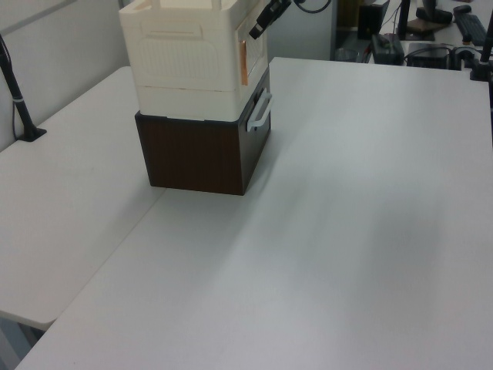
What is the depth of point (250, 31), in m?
1.065
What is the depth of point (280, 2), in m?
0.991
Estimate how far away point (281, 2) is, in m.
0.991
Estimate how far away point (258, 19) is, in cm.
101.8
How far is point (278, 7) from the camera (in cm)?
99.4
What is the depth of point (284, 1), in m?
0.987
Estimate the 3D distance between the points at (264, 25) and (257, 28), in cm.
3.3
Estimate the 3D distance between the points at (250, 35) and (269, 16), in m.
0.089
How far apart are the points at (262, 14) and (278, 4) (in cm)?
3.9
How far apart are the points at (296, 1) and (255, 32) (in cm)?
11.7
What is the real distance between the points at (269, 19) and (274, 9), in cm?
2.5
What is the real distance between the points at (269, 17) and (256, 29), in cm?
6.6
